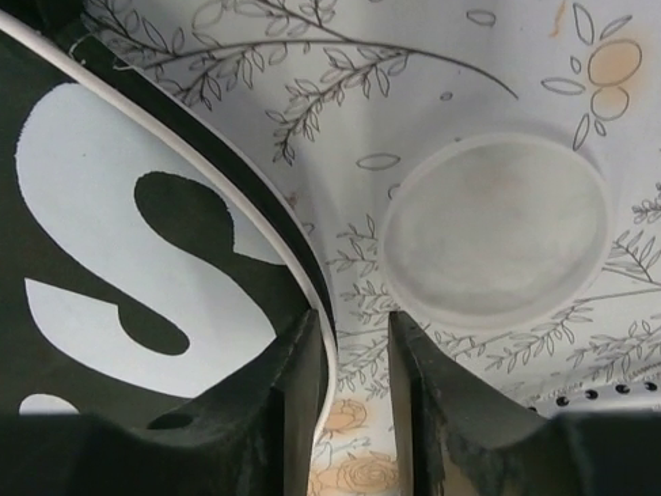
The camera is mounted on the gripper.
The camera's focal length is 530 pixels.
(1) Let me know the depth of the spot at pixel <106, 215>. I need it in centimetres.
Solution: 14.5 cm
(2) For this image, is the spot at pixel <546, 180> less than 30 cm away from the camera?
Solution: yep
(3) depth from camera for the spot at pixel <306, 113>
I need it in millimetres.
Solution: 136 mm
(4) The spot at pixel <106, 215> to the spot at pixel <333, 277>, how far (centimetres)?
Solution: 6.6 cm
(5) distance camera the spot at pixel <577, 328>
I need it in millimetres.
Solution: 173 mm
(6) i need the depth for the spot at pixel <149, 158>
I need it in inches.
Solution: 5.3 in
